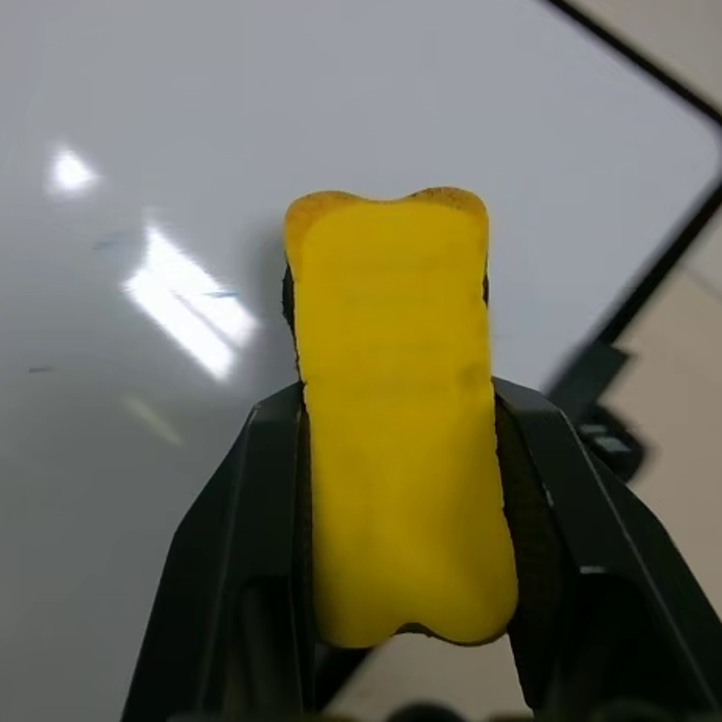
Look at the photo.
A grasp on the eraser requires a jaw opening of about 0.025m.
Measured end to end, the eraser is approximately 0.063m.
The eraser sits 0.081m from the camera.
